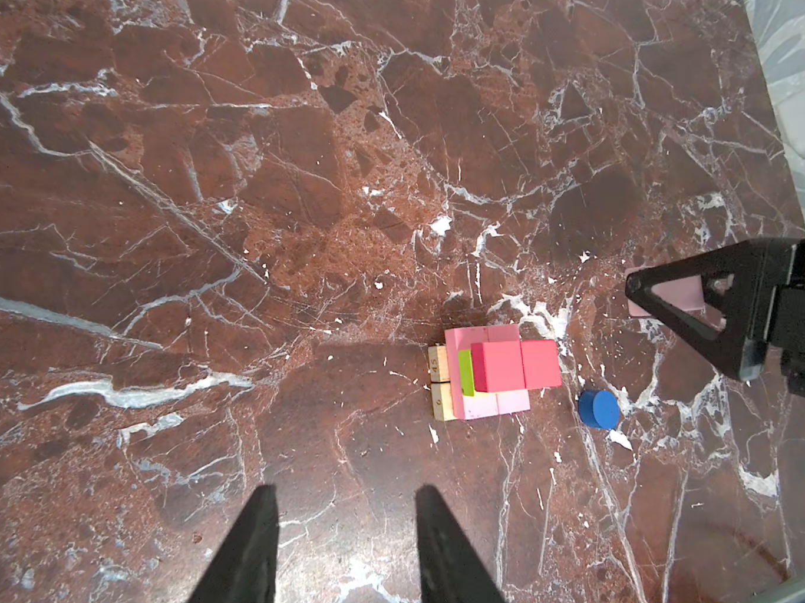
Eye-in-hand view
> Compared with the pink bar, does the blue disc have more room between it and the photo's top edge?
yes
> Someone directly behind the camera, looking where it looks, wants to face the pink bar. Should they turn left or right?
right
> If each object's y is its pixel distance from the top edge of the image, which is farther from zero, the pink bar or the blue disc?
the blue disc
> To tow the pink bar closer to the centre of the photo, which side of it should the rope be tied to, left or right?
left
